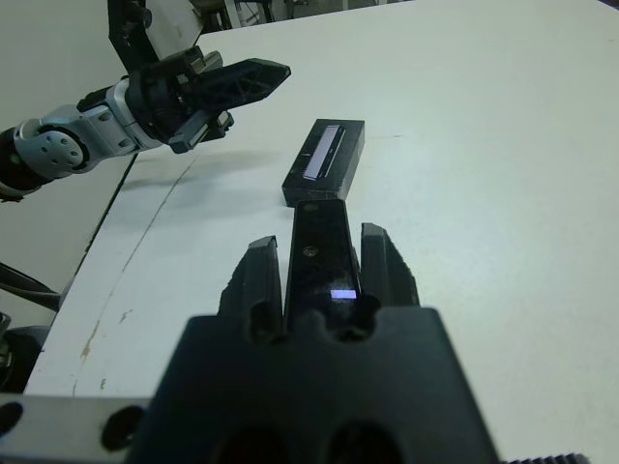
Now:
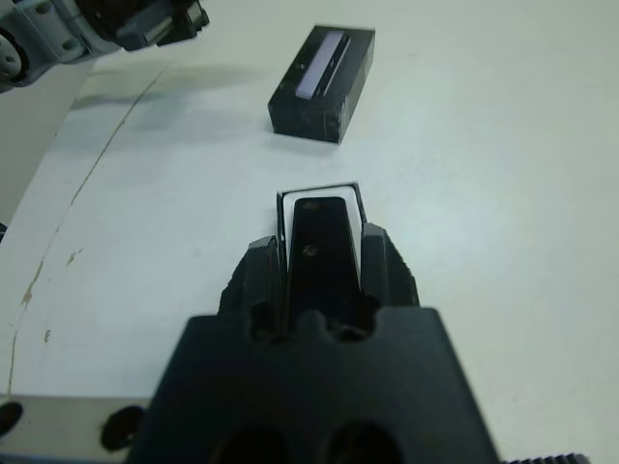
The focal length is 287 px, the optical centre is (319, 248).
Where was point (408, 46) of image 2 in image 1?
[393, 129]
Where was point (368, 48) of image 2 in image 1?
[360, 136]
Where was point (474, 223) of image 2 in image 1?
[454, 274]
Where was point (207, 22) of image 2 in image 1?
[232, 123]
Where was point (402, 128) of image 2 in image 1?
[391, 197]
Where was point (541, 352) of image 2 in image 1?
[518, 384]
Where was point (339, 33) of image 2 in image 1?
[336, 126]
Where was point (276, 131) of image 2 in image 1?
[288, 205]
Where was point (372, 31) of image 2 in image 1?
[362, 121]
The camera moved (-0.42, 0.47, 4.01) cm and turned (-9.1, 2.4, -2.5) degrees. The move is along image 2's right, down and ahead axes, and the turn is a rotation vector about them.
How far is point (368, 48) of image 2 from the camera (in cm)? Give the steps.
Same point in image 1: (360, 136)
Lens distortion: small
Without the rotation = (360, 136) rotated by (9.1, -2.4, 2.5) degrees = (357, 82)
Shift in y = 82 - 48 = 34 px
Pixels from centre = 82 - 248 = -166 px
Depth = (focal length · move down - pixels from centre · move ahead) / shift = (287 · 0.47 - (-166) · 4.01) / 34 = (134.89 - (-665.66)) / 34 = 800.55 / 34 = 23.5 cm
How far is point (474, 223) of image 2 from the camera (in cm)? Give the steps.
Same point in image 1: (454, 274)
Lens distortion: small
Without the rotation = (454, 274) rotated by (9.1, -2.4, 2.5) degrees = (439, 234)
Shift in x = 439 - 474 = -35 px
Pixels from centre = 439 - 319 = 120 px
Depth = (focal length · move right - pixels from centre · move ahead) / shift = (287 · (-0.42) - 120 · 4.01) / (-35) = (-120.54 - 481.2) / (-35) = -601.74 / (-35) = 17.2 cm
